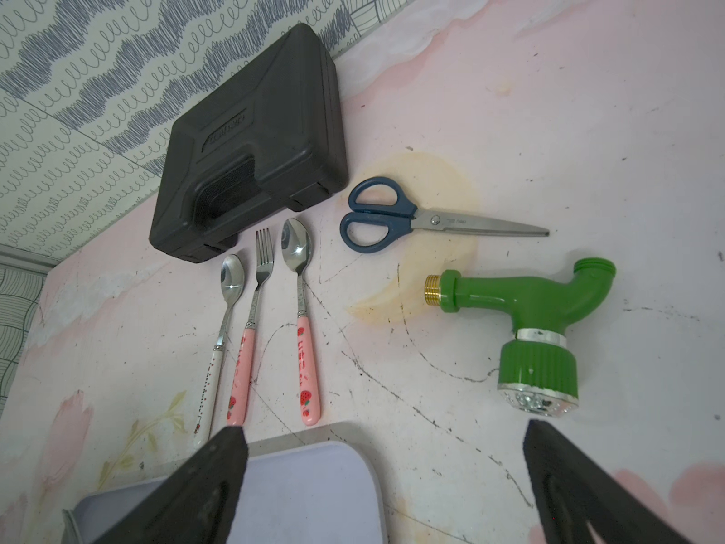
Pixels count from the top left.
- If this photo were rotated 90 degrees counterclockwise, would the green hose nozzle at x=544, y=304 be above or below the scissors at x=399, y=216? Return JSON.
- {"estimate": "above"}
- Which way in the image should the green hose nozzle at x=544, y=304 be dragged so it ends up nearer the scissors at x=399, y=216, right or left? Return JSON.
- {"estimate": "left"}
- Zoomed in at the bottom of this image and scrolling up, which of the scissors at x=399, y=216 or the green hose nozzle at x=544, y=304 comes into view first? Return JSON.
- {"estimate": "the green hose nozzle"}
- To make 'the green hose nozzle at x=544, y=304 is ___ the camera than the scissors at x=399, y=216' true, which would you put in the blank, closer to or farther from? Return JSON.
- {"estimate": "closer to"}
